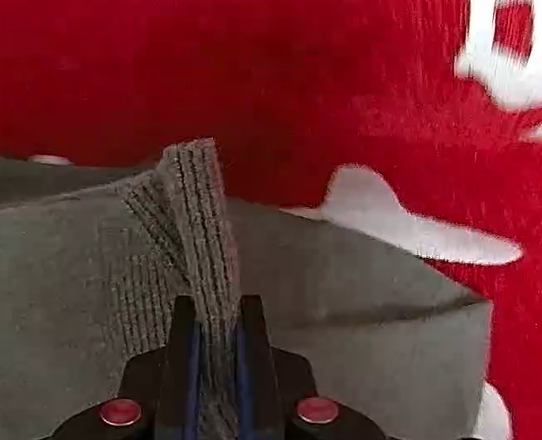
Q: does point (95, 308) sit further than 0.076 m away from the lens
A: Yes.
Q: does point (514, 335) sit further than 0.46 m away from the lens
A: No.
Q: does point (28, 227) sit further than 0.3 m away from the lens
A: No.
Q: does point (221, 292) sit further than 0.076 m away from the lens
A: Yes.
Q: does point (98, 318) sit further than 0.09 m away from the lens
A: Yes.
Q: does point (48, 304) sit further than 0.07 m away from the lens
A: Yes.
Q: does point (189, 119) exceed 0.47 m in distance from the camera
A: No.
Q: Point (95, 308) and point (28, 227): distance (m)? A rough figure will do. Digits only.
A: 0.03
